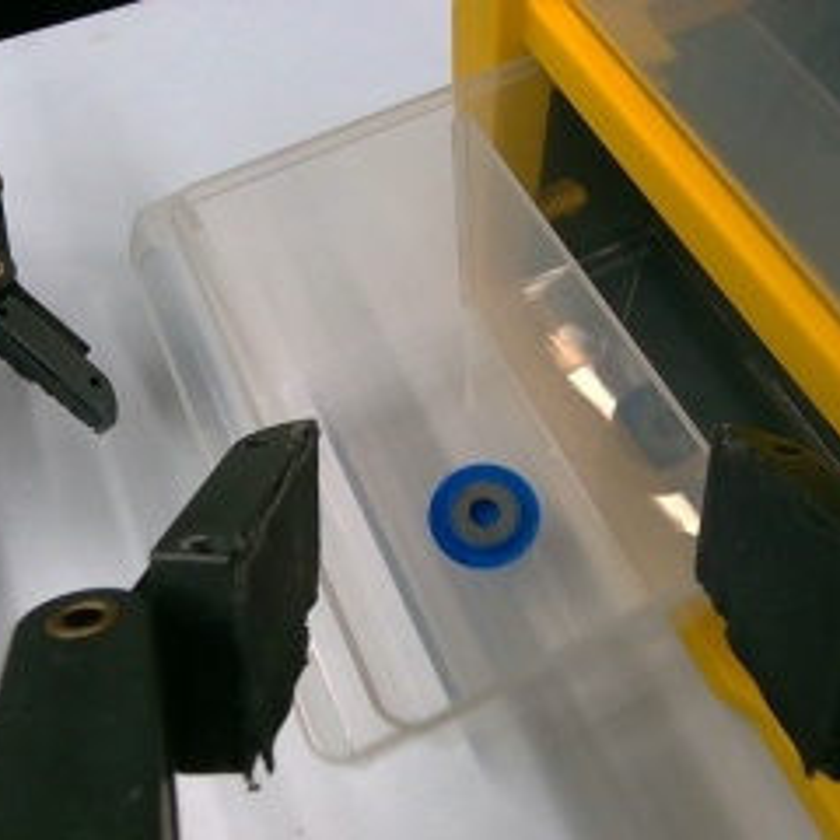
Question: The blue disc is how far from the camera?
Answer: The distance from the camera to the blue disc comes out to 202 mm.

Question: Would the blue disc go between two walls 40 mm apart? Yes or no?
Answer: yes

